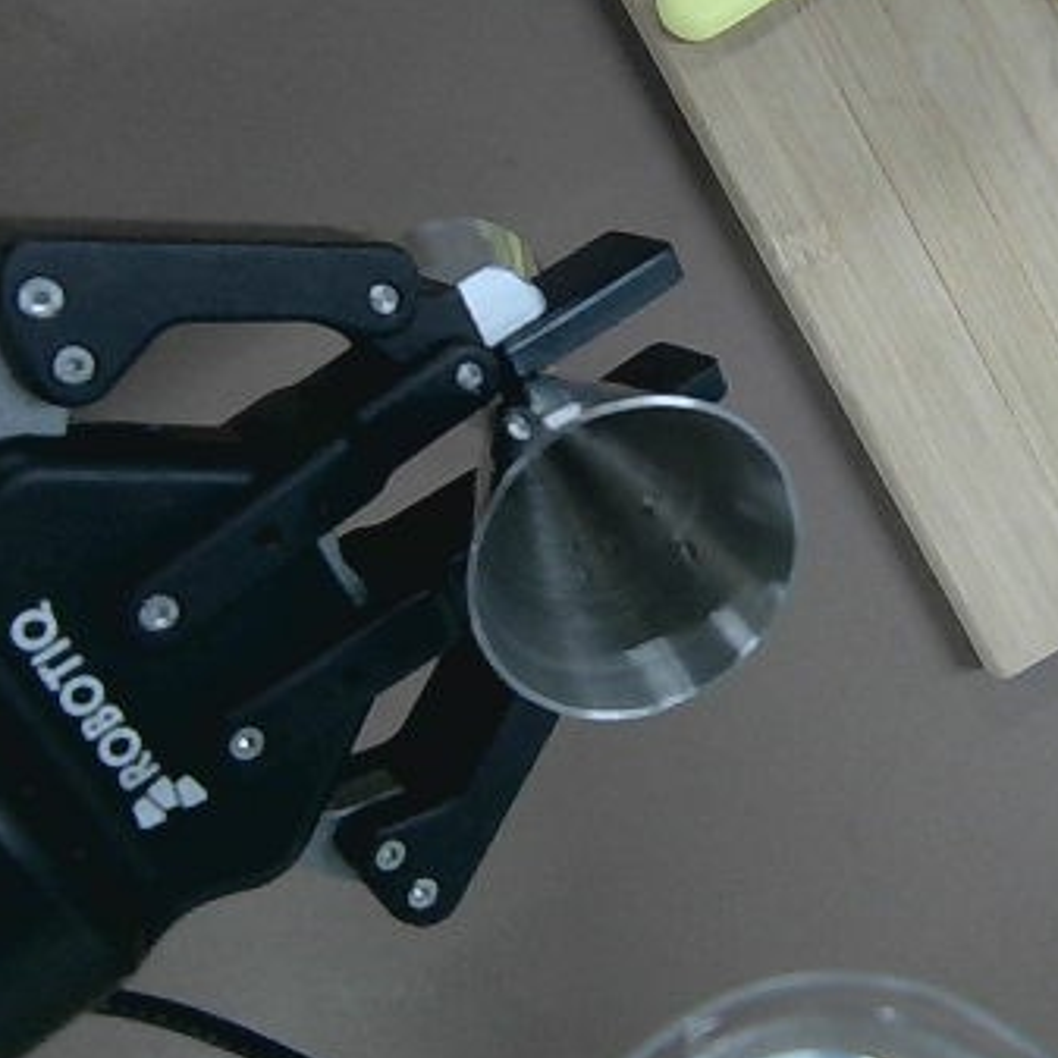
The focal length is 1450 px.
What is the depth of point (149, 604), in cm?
20.3
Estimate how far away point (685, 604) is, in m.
0.240
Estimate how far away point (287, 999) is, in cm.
43.7
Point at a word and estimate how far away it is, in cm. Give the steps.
Pixel: (42, 642)
Opposite edges: (13, 617), (172, 807)
Size in pixels = √((172 - 13)² + (807 - 617)²) = 248 px
Real size ≈ 3.6 cm
Depth = focal length · real size / size in pixels = 1450 · 3.6 / 248 = 21.0 cm
